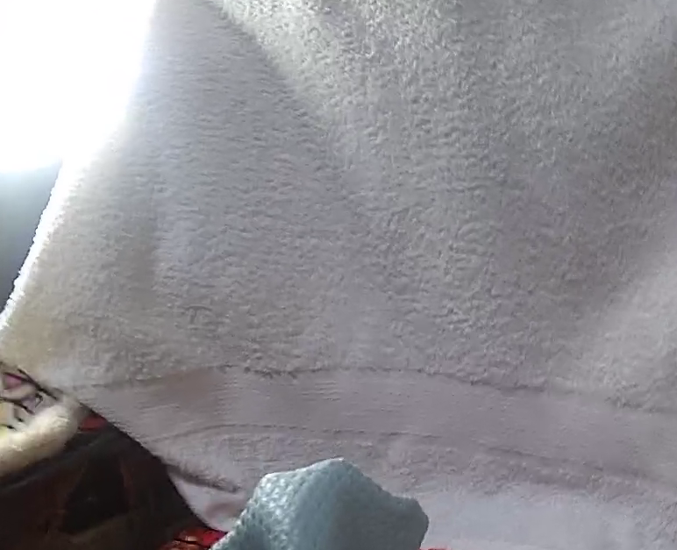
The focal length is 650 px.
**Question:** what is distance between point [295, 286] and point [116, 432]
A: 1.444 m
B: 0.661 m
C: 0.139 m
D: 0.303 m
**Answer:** C: 0.139 m

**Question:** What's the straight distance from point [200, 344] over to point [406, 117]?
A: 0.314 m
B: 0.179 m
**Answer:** B: 0.179 m

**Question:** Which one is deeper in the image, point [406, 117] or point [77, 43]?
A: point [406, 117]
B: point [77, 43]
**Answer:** B: point [77, 43]

